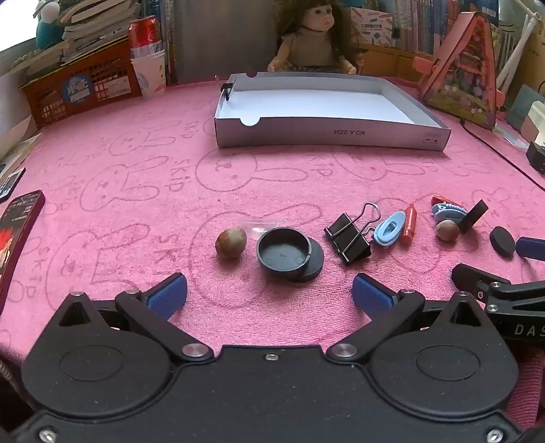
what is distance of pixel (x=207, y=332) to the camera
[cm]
Around 13.5 cm.

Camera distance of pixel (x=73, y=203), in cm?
I'd say 21.8 cm.

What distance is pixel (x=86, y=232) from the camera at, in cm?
About 18.8 cm.

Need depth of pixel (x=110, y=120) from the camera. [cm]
I'd estimate 38.7 cm.

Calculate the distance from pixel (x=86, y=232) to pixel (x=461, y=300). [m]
I'd say 0.266 m.

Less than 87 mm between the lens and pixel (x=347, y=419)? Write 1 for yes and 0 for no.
1

